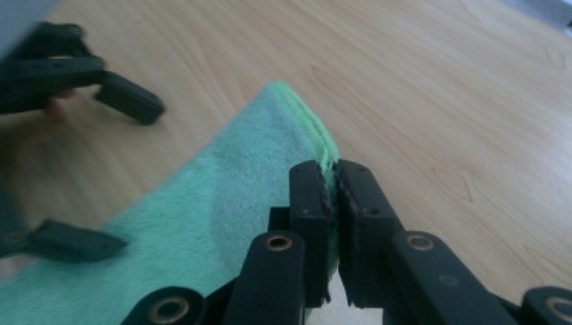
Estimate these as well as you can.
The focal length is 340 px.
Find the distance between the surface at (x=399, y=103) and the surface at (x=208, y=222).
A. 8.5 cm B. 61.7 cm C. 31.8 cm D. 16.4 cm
D
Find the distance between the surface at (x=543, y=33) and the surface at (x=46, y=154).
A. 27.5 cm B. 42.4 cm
B
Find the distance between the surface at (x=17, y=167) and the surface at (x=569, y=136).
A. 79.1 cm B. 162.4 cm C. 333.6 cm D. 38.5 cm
D
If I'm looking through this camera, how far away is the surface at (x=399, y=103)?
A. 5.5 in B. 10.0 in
B
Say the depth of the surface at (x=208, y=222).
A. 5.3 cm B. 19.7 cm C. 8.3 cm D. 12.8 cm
B
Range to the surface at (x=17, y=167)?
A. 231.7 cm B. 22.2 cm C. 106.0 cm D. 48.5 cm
B
